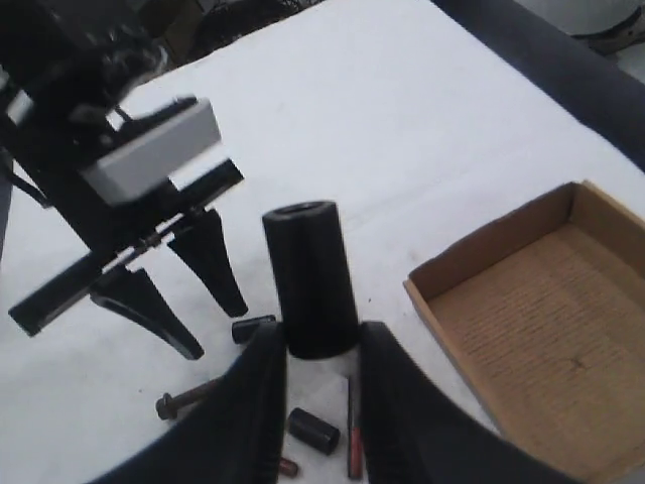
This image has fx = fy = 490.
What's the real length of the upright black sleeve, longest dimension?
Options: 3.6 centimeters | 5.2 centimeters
3.6 centimeters
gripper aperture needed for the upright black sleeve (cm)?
1.7 centimeters
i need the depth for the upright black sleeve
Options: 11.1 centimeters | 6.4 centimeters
11.1 centimeters
